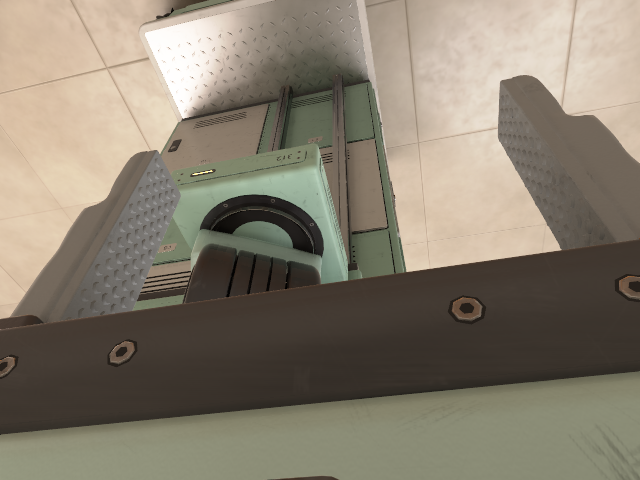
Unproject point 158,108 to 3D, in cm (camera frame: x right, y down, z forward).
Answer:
(-52.0, -42.3, 144.3)

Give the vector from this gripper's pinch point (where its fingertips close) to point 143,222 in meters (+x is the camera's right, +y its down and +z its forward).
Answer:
(-0.055, 0.027, -0.013)

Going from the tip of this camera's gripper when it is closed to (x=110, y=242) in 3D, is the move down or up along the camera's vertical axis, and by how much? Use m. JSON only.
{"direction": "down", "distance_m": 0.033}

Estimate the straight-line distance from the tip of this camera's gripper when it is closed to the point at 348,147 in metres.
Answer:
0.807

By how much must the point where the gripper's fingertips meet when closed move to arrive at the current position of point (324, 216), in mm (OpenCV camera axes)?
(3, 7, 334)

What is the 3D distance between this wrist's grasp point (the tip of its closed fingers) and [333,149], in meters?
0.748

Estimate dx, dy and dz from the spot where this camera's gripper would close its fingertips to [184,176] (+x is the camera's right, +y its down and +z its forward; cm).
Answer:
(-14.8, -3.6, 33.4)

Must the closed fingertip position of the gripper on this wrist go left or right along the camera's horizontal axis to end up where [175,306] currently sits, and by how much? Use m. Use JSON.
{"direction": "left", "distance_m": 0.025}

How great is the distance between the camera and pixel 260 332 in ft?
0.211

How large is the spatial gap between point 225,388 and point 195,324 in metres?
0.013

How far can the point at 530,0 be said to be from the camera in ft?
3.989

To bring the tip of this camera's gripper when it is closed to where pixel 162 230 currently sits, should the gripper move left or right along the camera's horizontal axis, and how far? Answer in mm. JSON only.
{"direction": "left", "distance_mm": 53}

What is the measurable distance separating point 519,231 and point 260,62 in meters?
1.174

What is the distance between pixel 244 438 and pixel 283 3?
3.931 ft

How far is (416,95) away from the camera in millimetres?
1397

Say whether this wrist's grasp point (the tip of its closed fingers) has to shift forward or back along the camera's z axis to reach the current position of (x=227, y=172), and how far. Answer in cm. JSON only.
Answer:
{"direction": "forward", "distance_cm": 31.9}

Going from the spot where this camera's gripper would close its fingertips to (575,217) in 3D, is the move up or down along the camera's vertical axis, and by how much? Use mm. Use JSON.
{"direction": "down", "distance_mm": 28}

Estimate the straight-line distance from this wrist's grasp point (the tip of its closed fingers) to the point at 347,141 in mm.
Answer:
830

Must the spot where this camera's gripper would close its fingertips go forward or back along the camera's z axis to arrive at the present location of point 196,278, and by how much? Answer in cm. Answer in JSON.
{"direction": "forward", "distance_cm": 23.0}

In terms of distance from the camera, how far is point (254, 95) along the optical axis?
1.241 meters
